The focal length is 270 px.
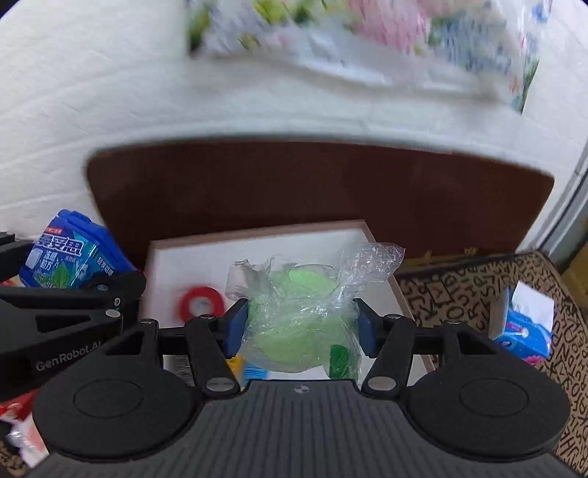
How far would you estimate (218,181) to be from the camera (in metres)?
0.328

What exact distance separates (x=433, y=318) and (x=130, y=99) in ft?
1.694

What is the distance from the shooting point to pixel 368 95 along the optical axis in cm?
30.3

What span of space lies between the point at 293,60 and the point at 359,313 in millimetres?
271

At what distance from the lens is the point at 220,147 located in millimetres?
298

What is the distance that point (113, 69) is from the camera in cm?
20.9

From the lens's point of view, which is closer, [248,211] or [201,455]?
[201,455]

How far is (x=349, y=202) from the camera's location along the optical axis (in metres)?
0.387

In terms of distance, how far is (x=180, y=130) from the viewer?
0.282 m

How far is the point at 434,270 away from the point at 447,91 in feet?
1.002

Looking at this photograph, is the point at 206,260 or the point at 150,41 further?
the point at 206,260

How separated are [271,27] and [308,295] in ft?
0.735

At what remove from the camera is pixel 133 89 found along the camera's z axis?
235 millimetres

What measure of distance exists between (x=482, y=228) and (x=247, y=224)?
459 mm

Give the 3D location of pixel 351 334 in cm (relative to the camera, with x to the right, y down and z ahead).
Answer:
(2.2, 4.3, 11.7)

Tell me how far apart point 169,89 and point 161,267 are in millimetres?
222

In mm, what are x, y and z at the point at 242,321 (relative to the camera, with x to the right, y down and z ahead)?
(-25, 36, 113)

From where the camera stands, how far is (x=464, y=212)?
440 mm

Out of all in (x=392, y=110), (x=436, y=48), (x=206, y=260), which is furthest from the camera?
(x=206, y=260)

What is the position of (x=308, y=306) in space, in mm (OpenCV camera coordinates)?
(3, 31, 123)

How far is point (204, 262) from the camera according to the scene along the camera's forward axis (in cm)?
37.3

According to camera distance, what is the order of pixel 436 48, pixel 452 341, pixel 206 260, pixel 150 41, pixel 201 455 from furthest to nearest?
pixel 206 260, pixel 436 48, pixel 150 41, pixel 452 341, pixel 201 455
